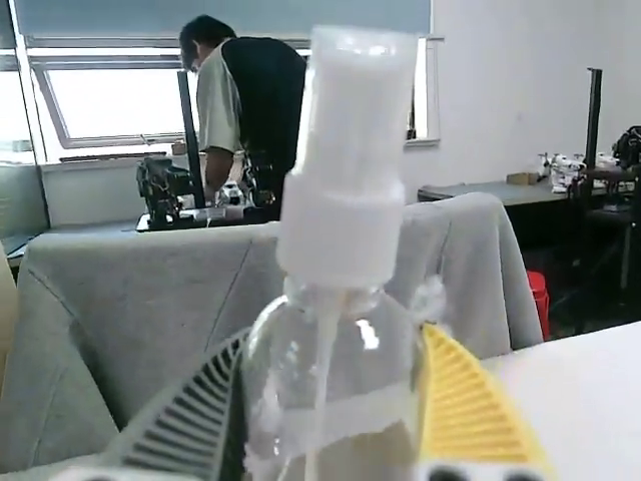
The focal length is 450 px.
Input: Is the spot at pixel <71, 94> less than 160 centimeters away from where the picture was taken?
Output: no
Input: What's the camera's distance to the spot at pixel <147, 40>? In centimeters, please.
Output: around 222.0 centimeters
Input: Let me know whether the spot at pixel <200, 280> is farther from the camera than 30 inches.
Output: no
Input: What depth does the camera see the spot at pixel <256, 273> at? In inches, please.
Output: around 17.0 inches
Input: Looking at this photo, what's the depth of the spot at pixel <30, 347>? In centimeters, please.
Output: around 41.4 centimeters
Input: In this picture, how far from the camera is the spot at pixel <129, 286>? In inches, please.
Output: around 16.5 inches
